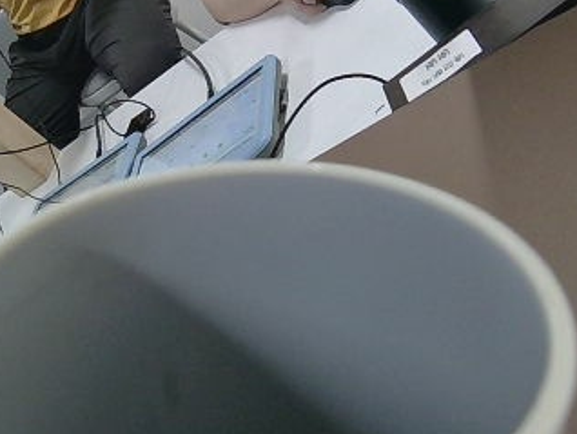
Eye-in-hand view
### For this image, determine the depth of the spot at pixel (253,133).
42.7 inches

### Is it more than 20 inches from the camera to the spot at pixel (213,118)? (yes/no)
yes

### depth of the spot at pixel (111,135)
61.0 inches

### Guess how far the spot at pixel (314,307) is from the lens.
5.7 inches

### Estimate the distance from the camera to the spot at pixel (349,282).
5.5 inches

